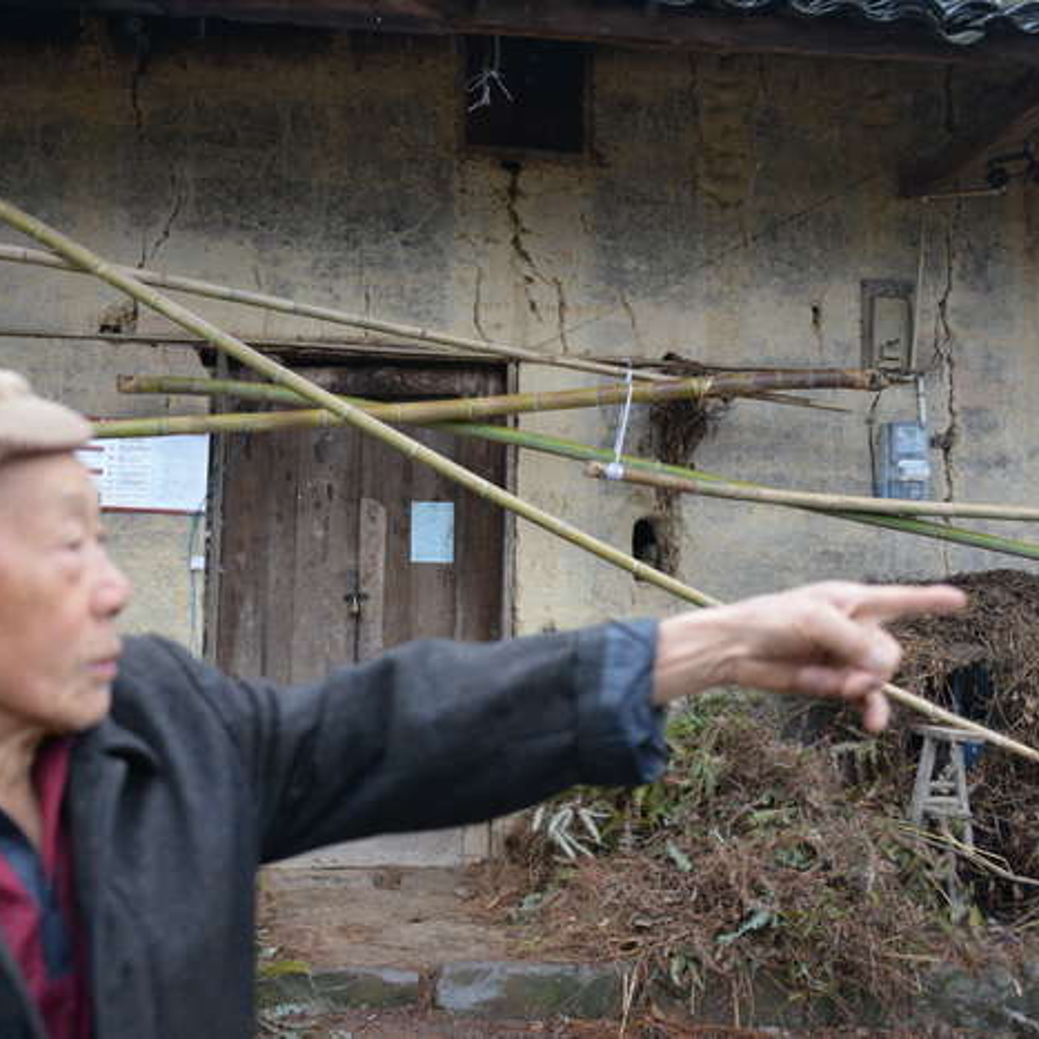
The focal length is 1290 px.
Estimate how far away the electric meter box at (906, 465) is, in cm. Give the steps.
Endpoints: (902, 421), (902, 499)
Physical size ≈ 34.5 cm
Size in pixels = 499 - 421 = 78 px
Depth = focal length × physical size / size in pixels = 1290 × 34.5 / 78 = 570.6 cm
